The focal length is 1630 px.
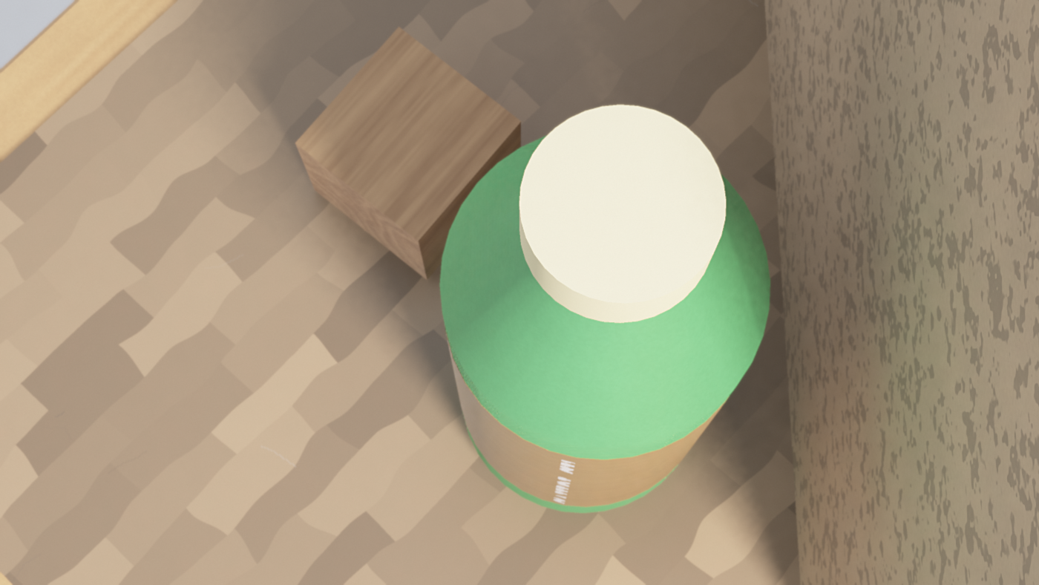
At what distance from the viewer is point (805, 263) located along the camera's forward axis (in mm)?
367

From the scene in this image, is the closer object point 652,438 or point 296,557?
point 652,438

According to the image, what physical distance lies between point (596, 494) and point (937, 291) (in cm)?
11.4

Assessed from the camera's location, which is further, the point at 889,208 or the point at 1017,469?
the point at 889,208

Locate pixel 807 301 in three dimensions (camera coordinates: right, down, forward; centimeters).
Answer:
(6.5, 0.2, 36.5)

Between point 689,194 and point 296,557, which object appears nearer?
point 689,194

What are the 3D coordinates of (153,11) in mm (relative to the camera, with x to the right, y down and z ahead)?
(-94, -72, 417)

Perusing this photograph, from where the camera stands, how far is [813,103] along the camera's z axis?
353 millimetres

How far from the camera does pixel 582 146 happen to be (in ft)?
0.781

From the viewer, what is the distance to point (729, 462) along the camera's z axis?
389 millimetres

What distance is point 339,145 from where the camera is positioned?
36.9 cm

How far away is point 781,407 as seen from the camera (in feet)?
1.285

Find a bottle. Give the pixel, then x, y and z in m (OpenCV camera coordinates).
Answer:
[600,306], at (0.012, 0.002, 0.237)

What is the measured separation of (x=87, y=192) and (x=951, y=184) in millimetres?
235

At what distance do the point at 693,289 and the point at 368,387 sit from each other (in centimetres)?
15.4

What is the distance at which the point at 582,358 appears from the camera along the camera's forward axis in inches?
10.20

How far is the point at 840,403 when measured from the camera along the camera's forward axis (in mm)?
331

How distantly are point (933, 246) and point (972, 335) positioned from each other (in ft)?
0.080
